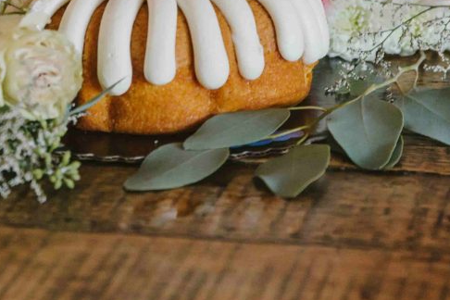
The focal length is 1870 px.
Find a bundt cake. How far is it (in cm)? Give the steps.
Pixel: (180, 33)
Endpoints: (21, 5), (327, 45)
Size in pixels = sqrt((327 - 21)^2 + (45 - 5)^2) = 309 px
Actual size: about 19.6 cm
Distance from the camera = focal length * actual size / size in pixels = 1870 * 19.6 / 309 = 118.6 cm
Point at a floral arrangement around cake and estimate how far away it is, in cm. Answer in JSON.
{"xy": [31, 73], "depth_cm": 110.5}
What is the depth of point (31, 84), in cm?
110.7
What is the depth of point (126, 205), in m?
1.108
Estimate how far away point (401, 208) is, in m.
1.094
